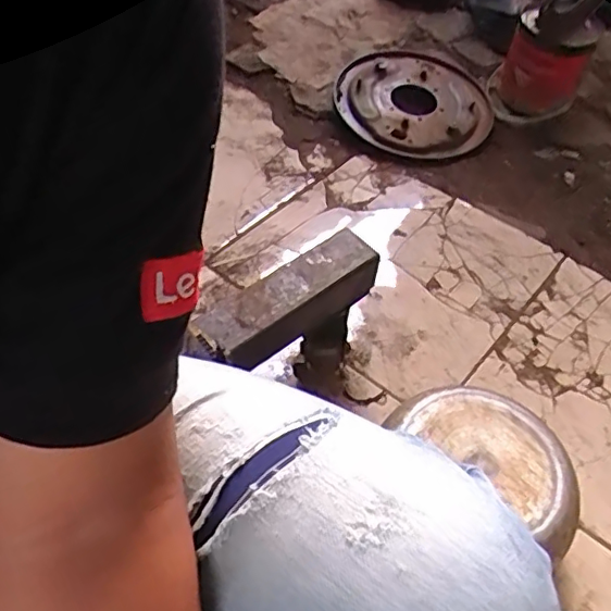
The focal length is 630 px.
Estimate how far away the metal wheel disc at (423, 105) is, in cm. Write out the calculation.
Endpoints: (334, 83), (493, 126)
Actual size ≈ 30.9 cm
Apparent size = √((493 − 334)² + (126 − 83)²) = 165 px
Depth = focal length × actual size ÷ apparent size = 630 × 30.9 ÷ 165 = 118.0 cm
